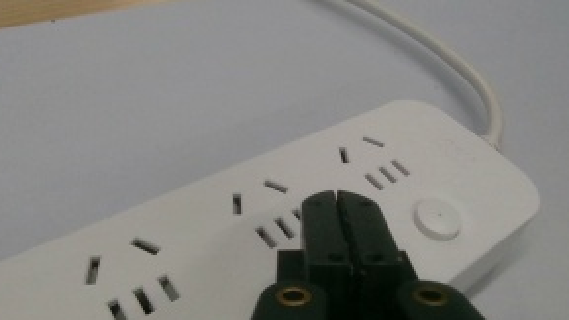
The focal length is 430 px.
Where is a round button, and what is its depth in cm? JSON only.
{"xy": [438, 218], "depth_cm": 12.9}
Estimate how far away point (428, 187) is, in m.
0.139
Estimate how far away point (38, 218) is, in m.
0.149
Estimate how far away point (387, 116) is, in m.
0.160
